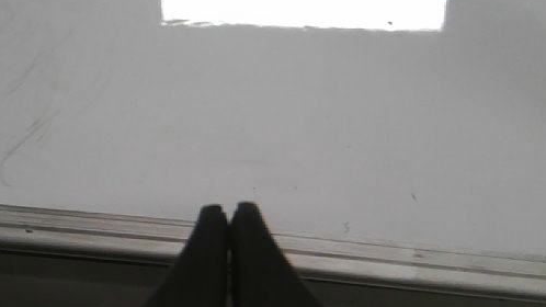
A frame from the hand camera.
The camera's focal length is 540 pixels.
What lateral and vertical jog brings the TCP onto the line toward the spot located at (304,6)? Use metres. Number only. Use signs: + is right and up.
[+0.045, +0.011]
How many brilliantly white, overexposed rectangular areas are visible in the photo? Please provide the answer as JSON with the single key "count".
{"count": 1}
Distance from the jaw tips to the spot located at (304,6) along the approach axis? Use metres. Number only.
0.210
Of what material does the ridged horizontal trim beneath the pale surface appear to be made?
Metal, by appearance
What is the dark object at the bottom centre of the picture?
It appears to be the pair of tapered fingers of the gripper to which the camera is attached.
